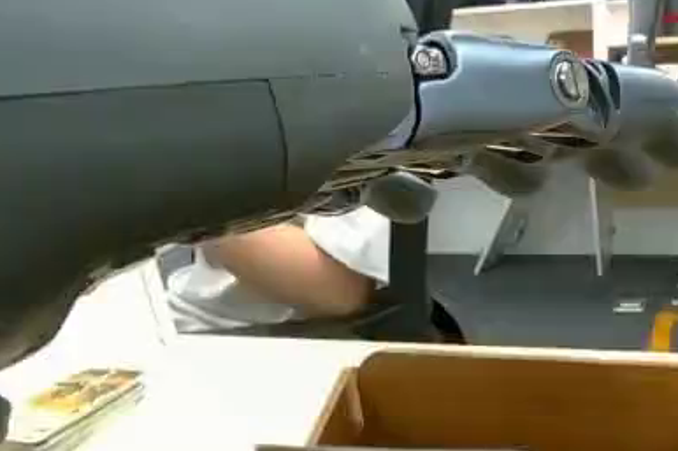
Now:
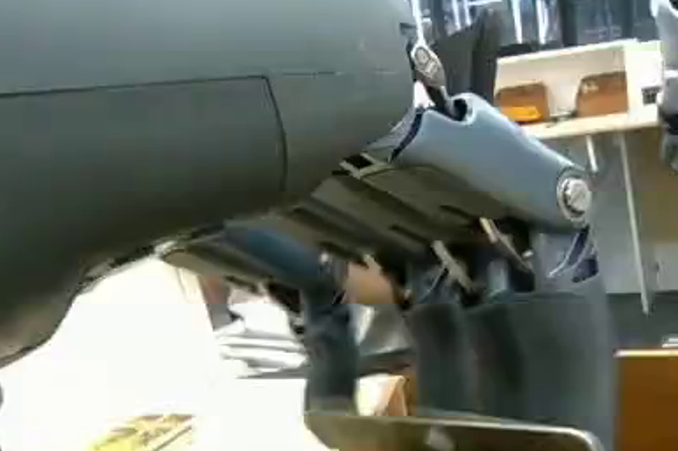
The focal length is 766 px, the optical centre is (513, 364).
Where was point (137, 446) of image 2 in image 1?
[83, 402]
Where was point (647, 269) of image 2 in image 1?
[603, 232]
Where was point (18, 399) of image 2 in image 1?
out of view
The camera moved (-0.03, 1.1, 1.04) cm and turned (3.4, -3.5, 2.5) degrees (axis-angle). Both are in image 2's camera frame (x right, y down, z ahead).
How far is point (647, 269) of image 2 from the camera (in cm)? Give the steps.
In image 1: (603, 232)
Lens distortion: small
With the camera's turn undone = (603, 232) rotated by (-3.4, 3.5, -2.5) degrees = (645, 273)
Shift in y = 273 - 269 = 4 px, too small to triangulate
Depth: about 268.9 cm
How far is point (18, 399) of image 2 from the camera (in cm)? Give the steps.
In image 1: out of view, so can't triangulate
Depth: about 45.2 cm
